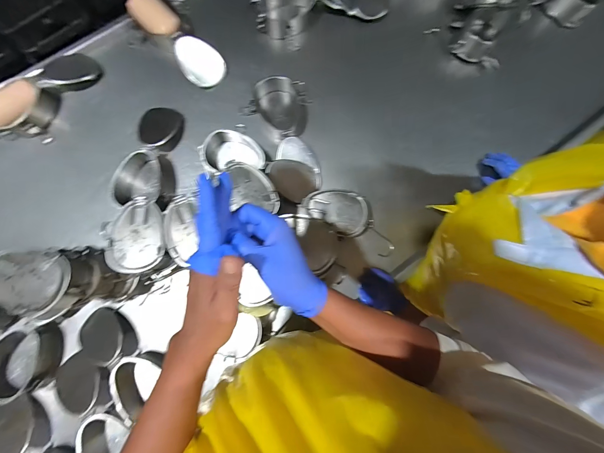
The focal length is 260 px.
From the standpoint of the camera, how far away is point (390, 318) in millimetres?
357

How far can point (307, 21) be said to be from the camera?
81.1 cm

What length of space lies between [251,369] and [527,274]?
1.299ft

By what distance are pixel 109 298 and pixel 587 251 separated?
89.6 cm

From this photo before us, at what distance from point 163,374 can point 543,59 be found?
1.103 metres

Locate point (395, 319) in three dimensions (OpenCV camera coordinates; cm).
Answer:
(12.6, 12.6, 35.9)

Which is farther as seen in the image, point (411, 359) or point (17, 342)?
point (17, 342)

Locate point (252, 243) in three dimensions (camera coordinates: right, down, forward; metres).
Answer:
(-0.057, 0.020, 0.307)

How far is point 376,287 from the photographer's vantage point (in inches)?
26.16

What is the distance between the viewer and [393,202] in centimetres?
77.4

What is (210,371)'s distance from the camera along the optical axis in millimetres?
601

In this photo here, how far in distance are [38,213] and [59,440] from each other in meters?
0.610

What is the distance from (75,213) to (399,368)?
0.989m

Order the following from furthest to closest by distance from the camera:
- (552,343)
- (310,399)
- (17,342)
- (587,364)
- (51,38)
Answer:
(51,38)
(17,342)
(552,343)
(587,364)
(310,399)

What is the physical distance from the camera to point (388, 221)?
772 millimetres

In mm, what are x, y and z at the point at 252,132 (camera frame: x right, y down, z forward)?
(-148, -278, 785)

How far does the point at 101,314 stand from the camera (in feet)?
2.308

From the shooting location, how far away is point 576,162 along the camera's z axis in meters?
0.386

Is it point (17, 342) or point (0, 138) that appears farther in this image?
point (0, 138)

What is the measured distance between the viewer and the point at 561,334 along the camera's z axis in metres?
0.319

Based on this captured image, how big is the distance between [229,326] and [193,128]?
682 mm

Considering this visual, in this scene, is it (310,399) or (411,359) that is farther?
(411,359)

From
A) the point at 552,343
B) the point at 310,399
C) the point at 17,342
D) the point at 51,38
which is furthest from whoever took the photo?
the point at 51,38
